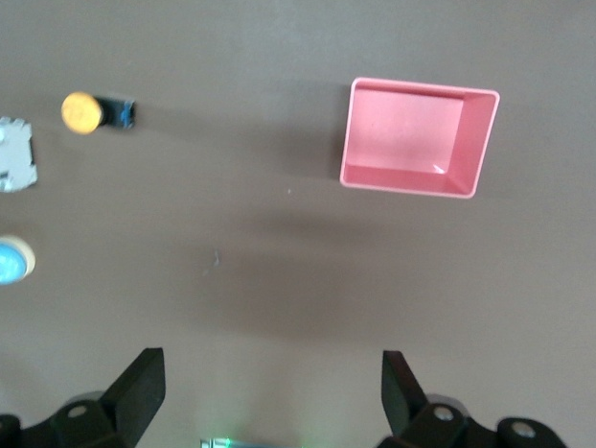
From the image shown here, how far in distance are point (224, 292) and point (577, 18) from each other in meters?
0.531

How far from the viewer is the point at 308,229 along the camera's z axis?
0.493m

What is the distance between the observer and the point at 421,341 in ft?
1.791

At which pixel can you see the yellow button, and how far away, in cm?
(83, 111), 37.4 cm

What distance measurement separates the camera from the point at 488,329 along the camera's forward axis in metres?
0.533

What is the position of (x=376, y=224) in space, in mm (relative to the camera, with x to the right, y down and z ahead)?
(102, 1, 485)

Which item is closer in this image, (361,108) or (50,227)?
(361,108)

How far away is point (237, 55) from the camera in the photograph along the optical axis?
0.420 m

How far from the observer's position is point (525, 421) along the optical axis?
9.7 cm

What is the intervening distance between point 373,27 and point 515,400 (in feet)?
1.924

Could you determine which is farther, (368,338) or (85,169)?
(368,338)

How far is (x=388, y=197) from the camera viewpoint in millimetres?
470

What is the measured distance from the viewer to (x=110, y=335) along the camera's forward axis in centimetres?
57.2

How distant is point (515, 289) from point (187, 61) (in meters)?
0.517

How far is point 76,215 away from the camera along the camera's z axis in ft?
1.648

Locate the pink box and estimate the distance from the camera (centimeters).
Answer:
[420, 138], 44.1 centimeters

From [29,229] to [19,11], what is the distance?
272 millimetres

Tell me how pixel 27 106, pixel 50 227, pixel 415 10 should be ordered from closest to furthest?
pixel 415 10 < pixel 27 106 < pixel 50 227

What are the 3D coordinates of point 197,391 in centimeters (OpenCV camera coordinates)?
(-16.4, 27.5, 60.4)
